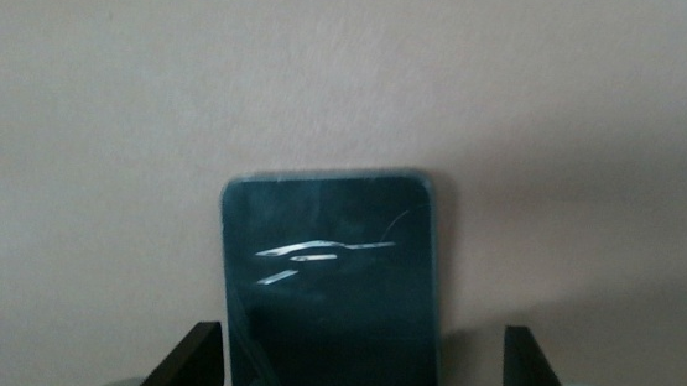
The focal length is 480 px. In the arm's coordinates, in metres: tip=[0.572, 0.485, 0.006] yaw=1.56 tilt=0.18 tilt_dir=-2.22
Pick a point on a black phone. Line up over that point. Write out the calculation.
Black phone: pixel (332, 291)
Where the gripper would land: (367, 336)
Offset right in the picture ≈ -0.012 m
Offset up in the picture ≈ 0.016 m
Picture right, in the arm's axes = (cos(yaw), sin(yaw)) = (cos(1.56), sin(1.56)) = (0.011, 1.000)
Picture up, in the arm's axes = (-sin(yaw), cos(yaw)) = (-1.000, 0.011)
Move = offset right · picture right + offset up · picture up = -0.012 · (0.011, 1.000) + 0.016 · (-1.000, 0.011) = (-0.016, -0.012) m
New position = tip + move = (0.572, 0.485) + (-0.016, -0.012) = (0.556, 0.473) m
Length of the move = √((-0.016)² + (-0.012)²) = 0.02000 m
Lined up before moving (within 0.02 m)? 0.02000 ≥ 0.02, so no
